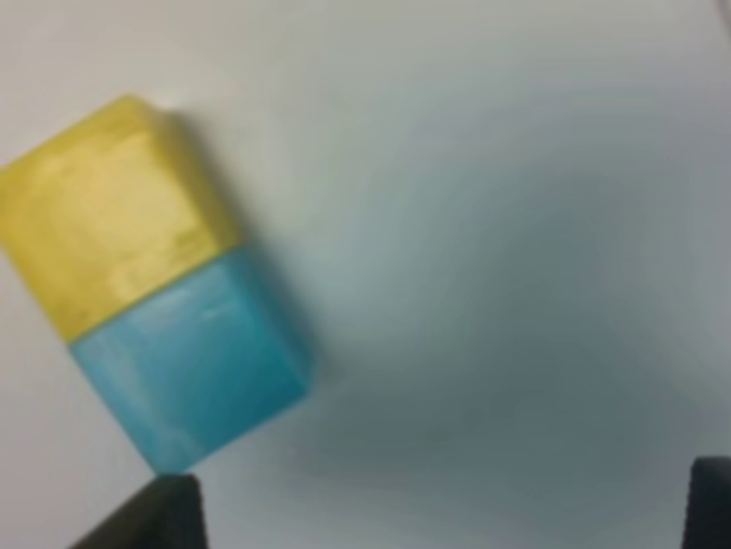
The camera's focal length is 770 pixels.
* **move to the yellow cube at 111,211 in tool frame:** Left 6.7 centimetres, up 2.7 centimetres, forward 7.1 centimetres.
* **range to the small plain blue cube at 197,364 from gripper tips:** 8.2 centimetres.
